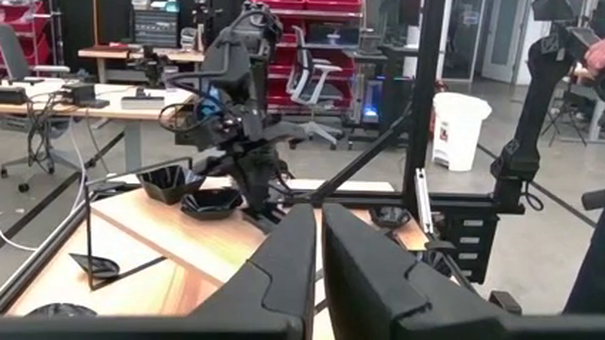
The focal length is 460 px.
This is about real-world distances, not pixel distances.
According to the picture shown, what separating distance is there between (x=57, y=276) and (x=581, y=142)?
5.377 meters

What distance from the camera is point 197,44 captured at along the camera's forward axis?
4.415 metres

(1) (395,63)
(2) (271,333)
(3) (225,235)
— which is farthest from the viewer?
(1) (395,63)

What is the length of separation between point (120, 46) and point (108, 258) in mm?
3943

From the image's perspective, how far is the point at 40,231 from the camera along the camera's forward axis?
251.0 cm

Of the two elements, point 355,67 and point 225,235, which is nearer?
point 225,235

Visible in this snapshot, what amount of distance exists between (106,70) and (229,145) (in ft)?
13.167

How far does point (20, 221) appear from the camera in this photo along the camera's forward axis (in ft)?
8.498

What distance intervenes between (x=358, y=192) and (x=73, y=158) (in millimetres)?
2750

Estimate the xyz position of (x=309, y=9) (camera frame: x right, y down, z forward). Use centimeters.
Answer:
(6.2, -153.7, 434.0)

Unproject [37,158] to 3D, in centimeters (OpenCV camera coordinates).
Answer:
(-185.4, -7.9, 311.2)

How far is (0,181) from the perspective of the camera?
3.037 m

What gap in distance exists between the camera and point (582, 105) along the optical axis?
17.339 ft

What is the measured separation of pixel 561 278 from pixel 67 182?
305.3 cm

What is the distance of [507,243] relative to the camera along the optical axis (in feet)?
9.022

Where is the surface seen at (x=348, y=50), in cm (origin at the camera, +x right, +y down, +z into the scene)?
(41.5, -111.1, 425.7)

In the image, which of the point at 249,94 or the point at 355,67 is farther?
the point at 355,67

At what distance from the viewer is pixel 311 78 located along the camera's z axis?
4.300 meters

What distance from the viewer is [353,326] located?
8.3 centimetres

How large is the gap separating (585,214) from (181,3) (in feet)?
12.775

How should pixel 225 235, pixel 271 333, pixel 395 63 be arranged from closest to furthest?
pixel 271 333 → pixel 225 235 → pixel 395 63

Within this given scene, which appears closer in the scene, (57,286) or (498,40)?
(57,286)

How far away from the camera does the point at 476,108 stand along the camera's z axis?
139.23 inches
